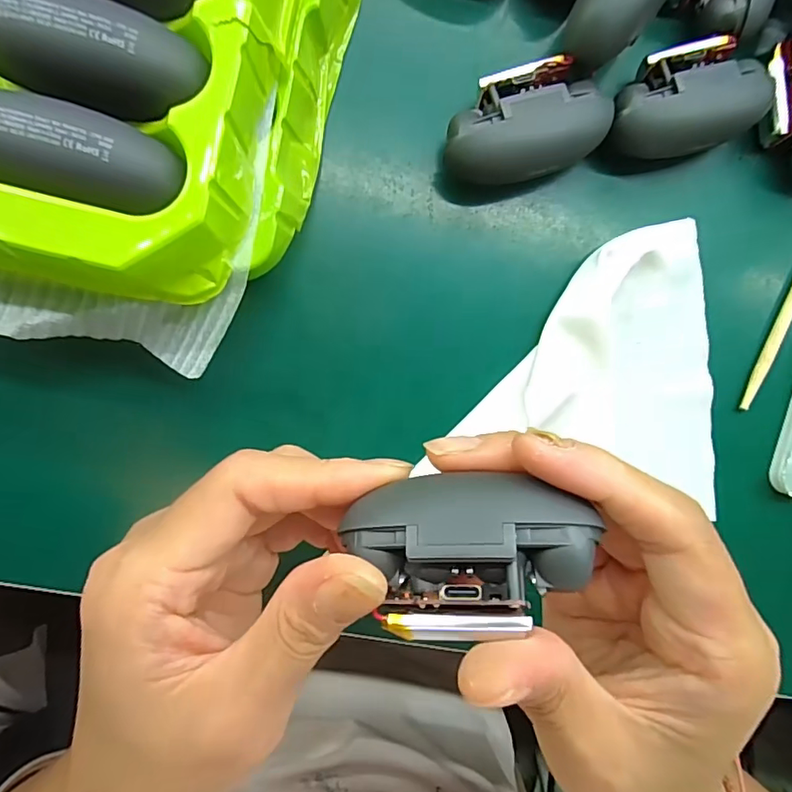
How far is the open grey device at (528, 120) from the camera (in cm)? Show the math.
Edges: (442, 156), (614, 102)
Physical size ≈ 7.0 cm
Apparent size = √((614 − 442)² + (156 − 102)²) = 180 px
Focal length ≈ 510 px
Depth = focal length × physical size / apparent size = 510 × 7.0 / 180 = 19.8 cm
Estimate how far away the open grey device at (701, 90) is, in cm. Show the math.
Edges: (609, 134), (774, 84)
Physical size ≈ 6.9 cm
Apparent size = √((774 − 609)² + (134 − 84)²) = 172 px
Depth = focal length × physical size / apparent size = 510 × 6.9 / 172 = 20.5 cm
